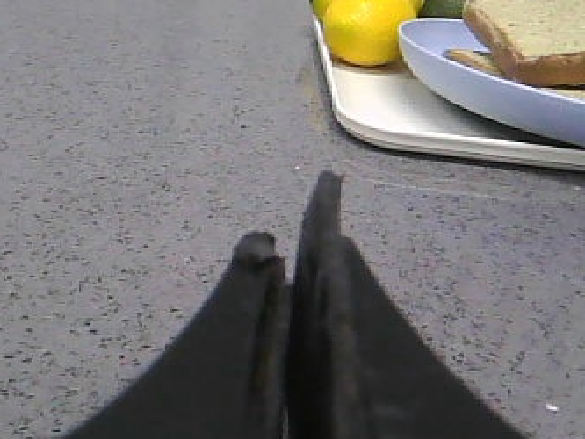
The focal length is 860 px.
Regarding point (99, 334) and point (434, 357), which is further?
point (99, 334)

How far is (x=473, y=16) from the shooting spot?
54.6 centimetres

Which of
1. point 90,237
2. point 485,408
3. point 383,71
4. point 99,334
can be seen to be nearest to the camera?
point 485,408

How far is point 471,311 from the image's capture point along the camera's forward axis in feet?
1.06

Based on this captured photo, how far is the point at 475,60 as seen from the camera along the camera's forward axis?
521mm

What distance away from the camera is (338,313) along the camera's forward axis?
0.322ft

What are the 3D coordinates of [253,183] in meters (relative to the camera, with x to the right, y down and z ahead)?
(-0.018, -0.016, 0.395)

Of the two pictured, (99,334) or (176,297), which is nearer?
(99,334)

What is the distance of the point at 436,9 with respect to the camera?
0.63 meters

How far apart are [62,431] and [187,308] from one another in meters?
0.07

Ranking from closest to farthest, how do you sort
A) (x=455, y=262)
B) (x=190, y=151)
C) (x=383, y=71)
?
(x=455, y=262) → (x=190, y=151) → (x=383, y=71)

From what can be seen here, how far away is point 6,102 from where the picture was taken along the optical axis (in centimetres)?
44.3

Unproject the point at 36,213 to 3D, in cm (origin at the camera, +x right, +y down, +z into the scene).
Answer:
(-10.1, -0.3, 34.5)

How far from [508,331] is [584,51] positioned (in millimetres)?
224

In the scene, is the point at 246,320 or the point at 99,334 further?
the point at 99,334

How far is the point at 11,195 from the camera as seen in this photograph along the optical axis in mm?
354

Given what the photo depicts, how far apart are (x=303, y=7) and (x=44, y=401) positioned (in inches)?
21.60

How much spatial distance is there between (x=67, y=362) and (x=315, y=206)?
0.521 feet

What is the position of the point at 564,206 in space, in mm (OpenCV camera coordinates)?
(134, -7, 426)

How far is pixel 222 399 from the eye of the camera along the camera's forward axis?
0.259 feet

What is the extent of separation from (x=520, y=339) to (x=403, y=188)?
0.396 feet

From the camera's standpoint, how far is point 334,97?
48.1cm

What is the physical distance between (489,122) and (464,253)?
175 millimetres
